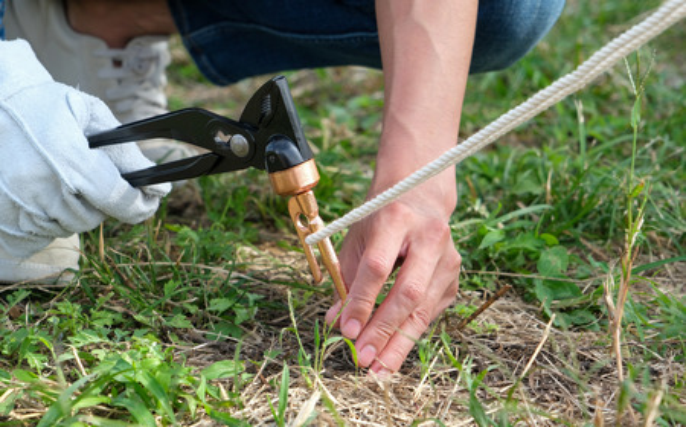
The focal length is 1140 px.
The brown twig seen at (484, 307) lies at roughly eighty-seven centimetres from the camera.
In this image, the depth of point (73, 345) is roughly eighty centimetres.
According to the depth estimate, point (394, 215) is eighty centimetres from the camera.
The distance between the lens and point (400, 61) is eighty-two centimetres.
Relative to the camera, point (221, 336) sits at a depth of eighty-five centimetres.
